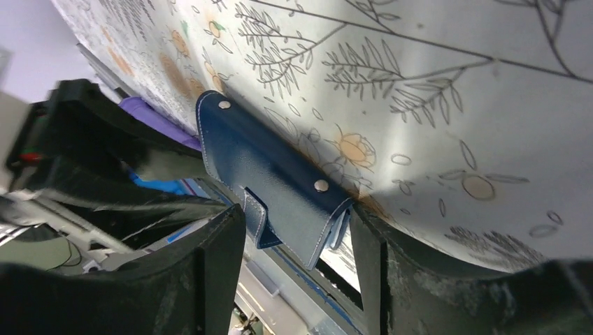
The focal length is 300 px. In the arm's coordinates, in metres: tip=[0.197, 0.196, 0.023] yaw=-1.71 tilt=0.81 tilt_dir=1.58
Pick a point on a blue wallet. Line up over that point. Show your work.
Blue wallet: at (293, 209)
Spot straight below the gripper: (301, 204)
Gap right in the picture ≈ -0.005 m
Gap up in the picture ≈ -0.010 m
Picture right, in the arm's axes = (cos(yaw), sin(yaw)) = (cos(-1.71), sin(-1.71)) = (-0.139, -0.990)
Picture up, in the arm's axes = (-sin(yaw), cos(yaw)) = (0.990, -0.139)
Move = gap right · picture right + gap up · picture up = -0.005 · (-0.139, -0.990) + (-0.010) · (0.990, -0.139) = (-0.009, 0.006) m
Target = tip + move = (0.197, 0.196) + (-0.009, 0.006) = (0.188, 0.202) m
Length of the move = √((-0.009)² + 0.006²) = 0.011 m
Lined up to begin with (within 0.02 m)? 0.011 < 0.02, so yes
